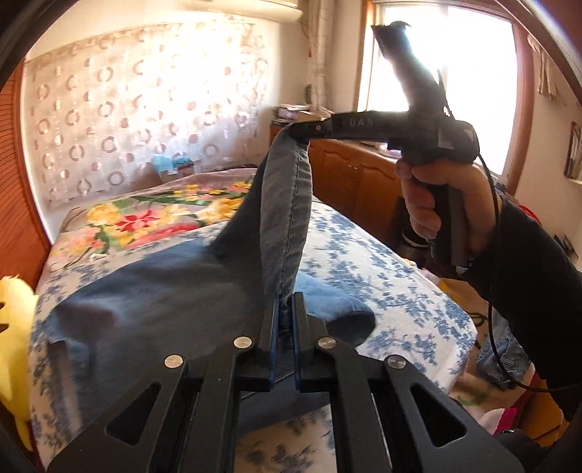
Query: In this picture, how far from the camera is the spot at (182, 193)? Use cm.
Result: 110.7 cm.
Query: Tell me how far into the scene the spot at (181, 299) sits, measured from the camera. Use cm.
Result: 22.1 cm.
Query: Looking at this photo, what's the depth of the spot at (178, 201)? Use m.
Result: 1.039 m.
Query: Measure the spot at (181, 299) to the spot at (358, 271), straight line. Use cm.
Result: 27.5 cm.
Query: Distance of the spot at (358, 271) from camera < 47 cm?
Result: Yep.
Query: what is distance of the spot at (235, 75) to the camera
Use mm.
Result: 1472 mm.
